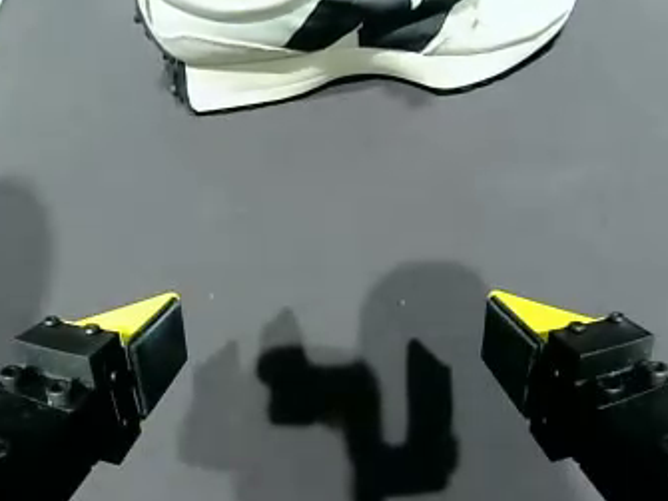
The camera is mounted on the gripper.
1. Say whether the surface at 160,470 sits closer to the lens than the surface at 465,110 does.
Yes
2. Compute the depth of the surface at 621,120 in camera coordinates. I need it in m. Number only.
0.232
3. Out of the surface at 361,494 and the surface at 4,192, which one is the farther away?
surface at 4,192
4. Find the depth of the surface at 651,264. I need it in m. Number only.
0.208
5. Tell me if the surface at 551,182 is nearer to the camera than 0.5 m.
Yes
